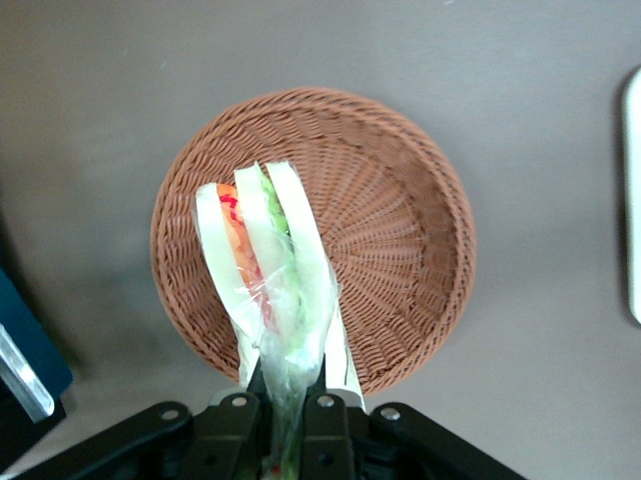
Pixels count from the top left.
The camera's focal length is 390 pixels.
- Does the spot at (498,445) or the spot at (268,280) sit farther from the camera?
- the spot at (498,445)
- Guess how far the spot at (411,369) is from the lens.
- 14.5 in
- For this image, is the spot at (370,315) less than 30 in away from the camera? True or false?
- true
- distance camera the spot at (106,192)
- 15.7 in
